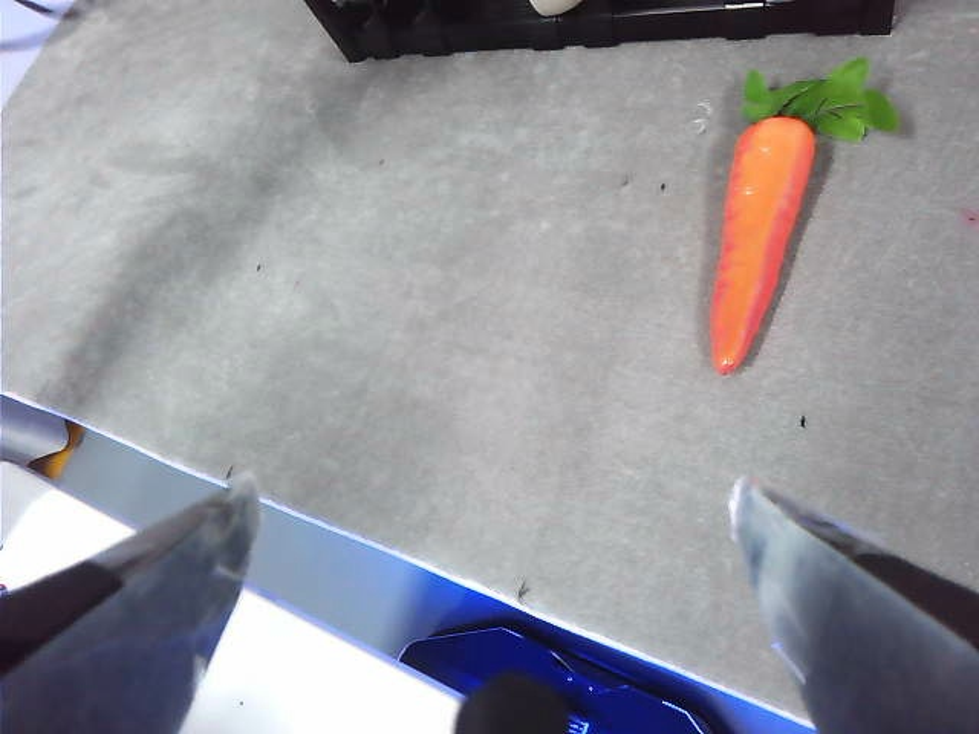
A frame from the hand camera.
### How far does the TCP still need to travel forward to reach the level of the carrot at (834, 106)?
Around 28.1 centimeters.

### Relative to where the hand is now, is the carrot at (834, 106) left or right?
Right.

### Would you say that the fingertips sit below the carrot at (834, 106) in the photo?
Yes.

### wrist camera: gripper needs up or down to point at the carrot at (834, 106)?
Up.

